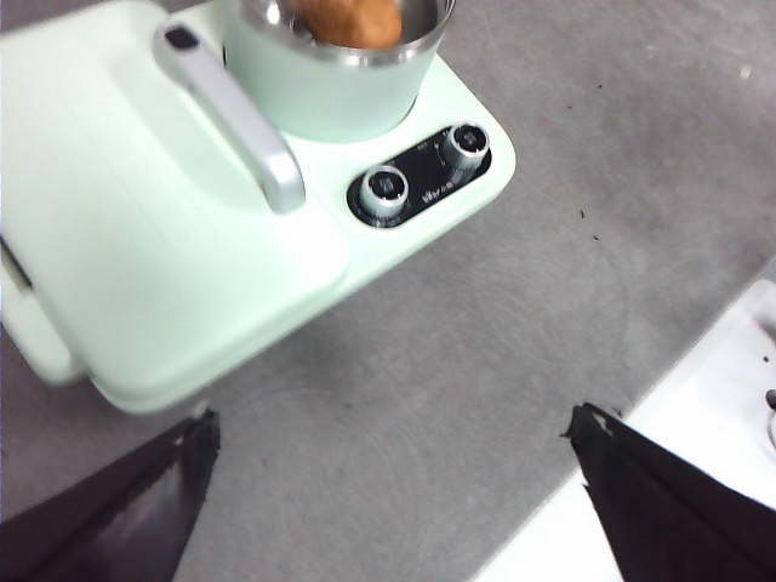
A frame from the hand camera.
To be level with the orange-brown potato at (346, 23), the gripper must still advance 30 centimetres.
The separation between the fingertips and the knob at (383, 193) measures 28 centimetres.
The orange-brown potato at (346, 23) is positioned to the gripper's left.
